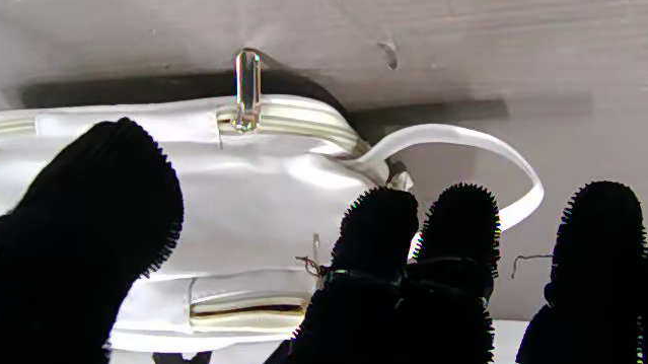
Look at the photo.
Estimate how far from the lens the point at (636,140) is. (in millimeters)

Its depth is about 270 mm.

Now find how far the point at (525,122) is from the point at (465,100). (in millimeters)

It's about 35 mm.

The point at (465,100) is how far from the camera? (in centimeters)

Close to 27.0 cm.

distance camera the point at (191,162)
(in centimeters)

Close to 28.2 cm.

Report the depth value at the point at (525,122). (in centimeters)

Maybe 27.6 cm.

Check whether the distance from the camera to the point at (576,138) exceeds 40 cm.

No

